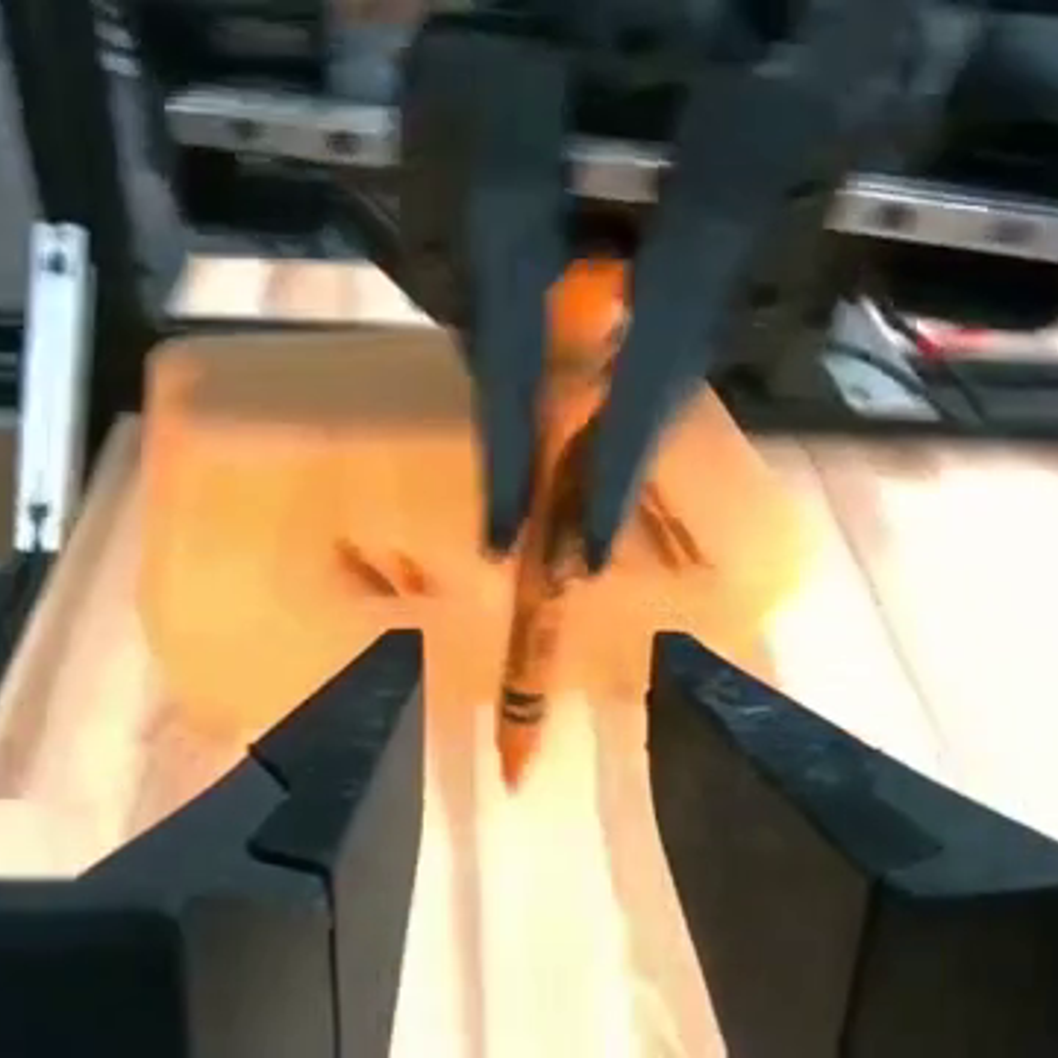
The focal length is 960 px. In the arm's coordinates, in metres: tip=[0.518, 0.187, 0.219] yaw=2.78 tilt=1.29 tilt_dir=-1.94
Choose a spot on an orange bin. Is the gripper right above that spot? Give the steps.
Orange bin: pixel (409, 559)
Spot straight below the gripper: below the picture
Offset right in the picture ≈ -0.030 m
Offset up in the picture ≈ 0.262 m
Picture right, in the arm's axes = (cos(yaw), sin(yaw)) = (cos(2.78), sin(2.78)) = (-0.935, 0.354)
Picture up, in the arm's axes = (-sin(yaw), cos(yaw)) = (-0.354, -0.935)
Move = offset right * picture right + offset up * picture up = -0.030 * (-0.935, 0.354) + 0.262 * (-0.354, -0.935) = (-0.065, -0.256) m
Goal = tip + move = (0.518, 0.187) + (-0.065, -0.256) = (0.453, -0.069) m
Length of the move = sqrt((-0.065)^2 + (-0.256)^2) = 0.264 m
Lined up (within 0.02 m)? 0.264 >= 0.02, so no
